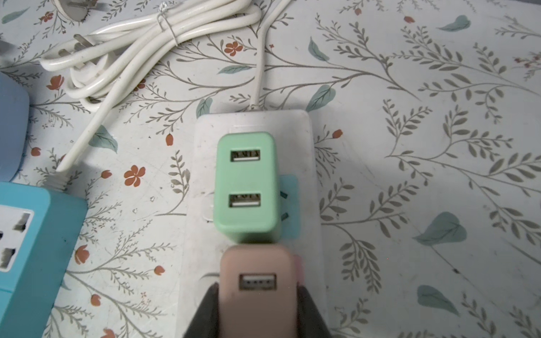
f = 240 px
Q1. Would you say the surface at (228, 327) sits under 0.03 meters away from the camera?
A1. No

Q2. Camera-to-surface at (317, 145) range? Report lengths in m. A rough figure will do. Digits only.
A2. 0.18

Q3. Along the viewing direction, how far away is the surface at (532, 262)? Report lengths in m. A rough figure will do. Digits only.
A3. 0.15

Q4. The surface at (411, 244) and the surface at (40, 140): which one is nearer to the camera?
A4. surface at (411, 244)

